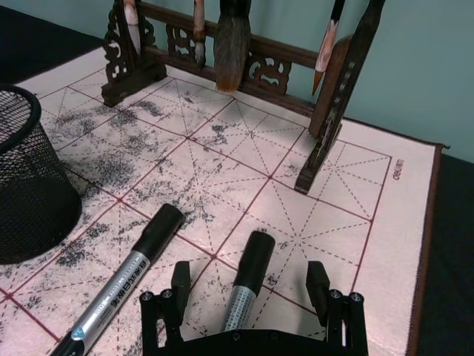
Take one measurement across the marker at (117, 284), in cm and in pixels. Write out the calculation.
Physical size ≈ 1.6 cm
Edge pixels: (110, 279), (129, 293)
Apparent size = √((129 − 110)² + (293 − 279)²) = 24 px
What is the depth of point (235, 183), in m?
0.282
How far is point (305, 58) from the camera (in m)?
0.248
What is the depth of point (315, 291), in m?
0.146
